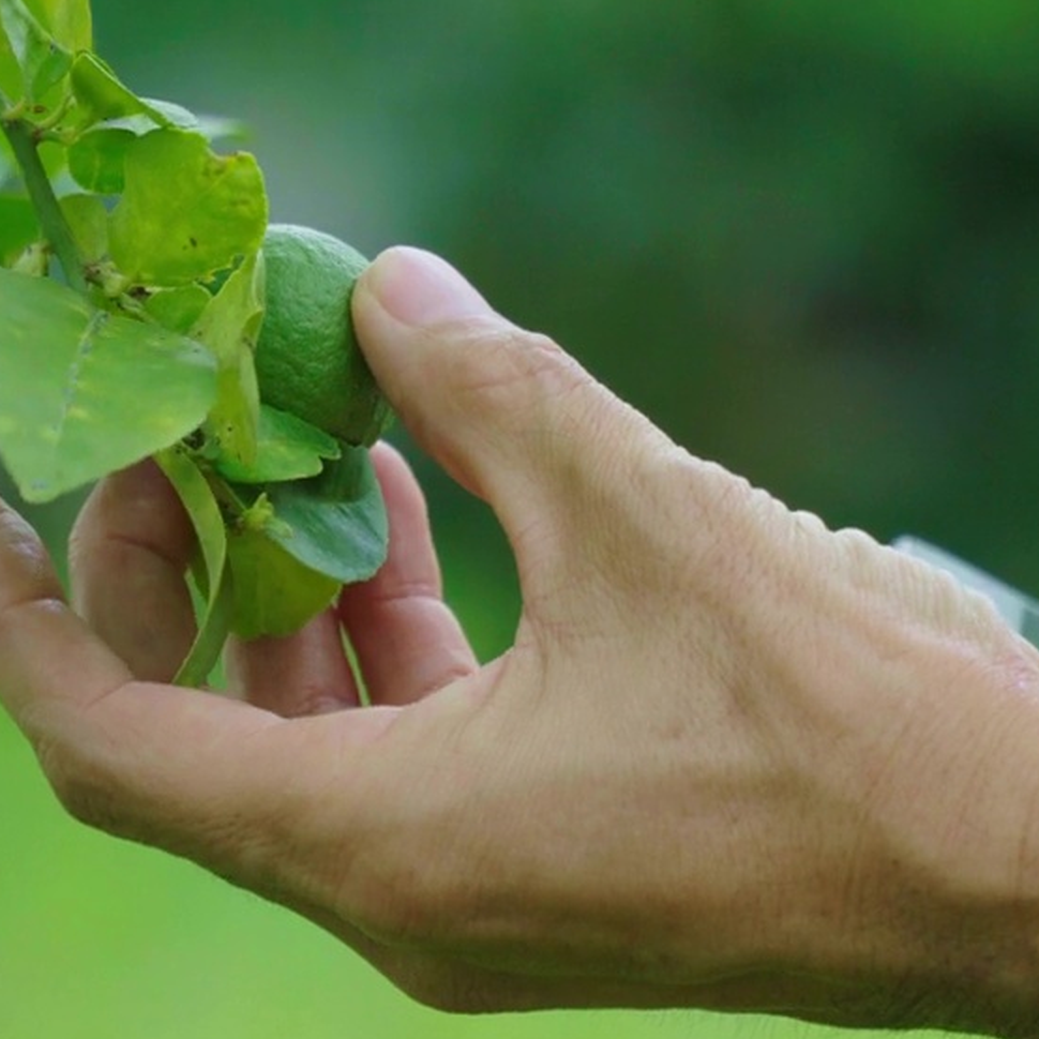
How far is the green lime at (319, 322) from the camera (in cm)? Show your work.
Edges: (298, 225), (328, 436)
True span ≈ 3.2 cm
Apparent span = sqrt((328 - 298)^2 + (436 - 225)^2) = 213 px
Focal length ≈ 9820 px
Depth = focal length * true span / apparent span = 9820 * 3.2 / 213 = 147.5 cm
